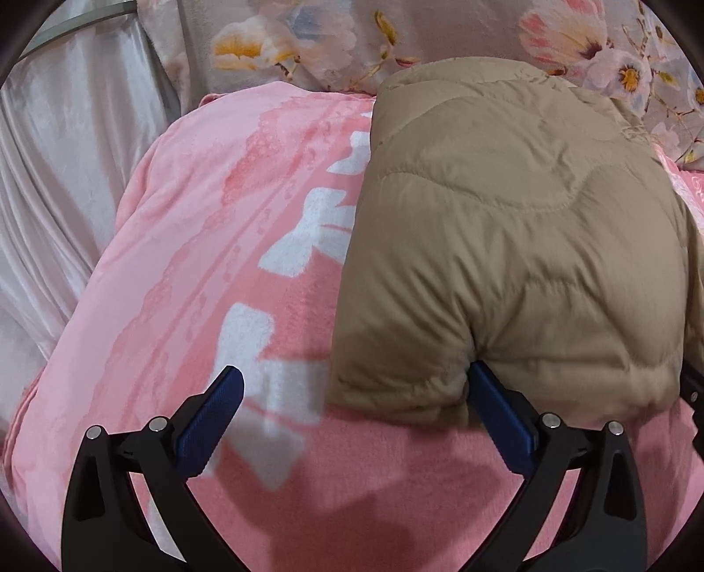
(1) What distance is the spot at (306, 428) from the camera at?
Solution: Around 12.6 centimetres
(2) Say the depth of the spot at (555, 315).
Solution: Around 6.4 centimetres
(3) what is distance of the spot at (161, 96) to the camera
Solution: Around 33.7 centimetres
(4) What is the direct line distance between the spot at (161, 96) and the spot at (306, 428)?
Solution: Around 61.2 centimetres
